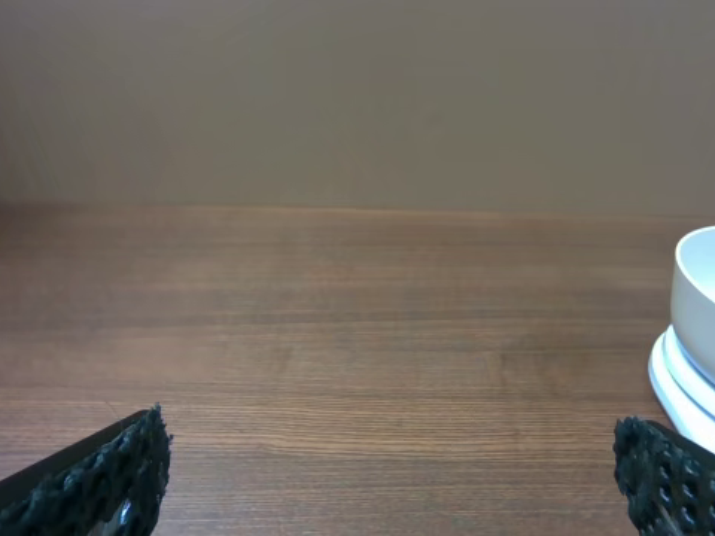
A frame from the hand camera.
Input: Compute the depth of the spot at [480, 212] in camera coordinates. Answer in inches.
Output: about 24.0 inches
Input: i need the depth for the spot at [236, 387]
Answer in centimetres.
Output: about 34.8 centimetres
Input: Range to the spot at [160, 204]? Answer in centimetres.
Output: about 63.6 centimetres
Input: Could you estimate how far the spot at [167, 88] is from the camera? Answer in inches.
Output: about 22.3 inches
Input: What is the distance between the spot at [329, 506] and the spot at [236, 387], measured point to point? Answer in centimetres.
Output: about 11.8 centimetres
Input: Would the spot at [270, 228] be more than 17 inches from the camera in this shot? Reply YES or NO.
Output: YES
